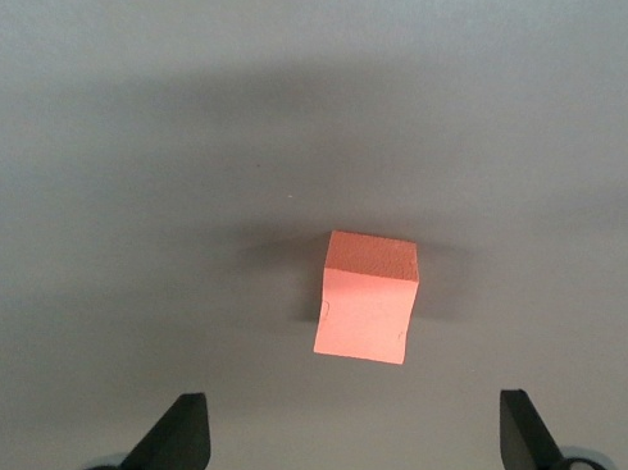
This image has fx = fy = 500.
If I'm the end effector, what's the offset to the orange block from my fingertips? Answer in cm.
Go 0.3 cm to the right, 1.2 cm up and 14.1 cm forward.
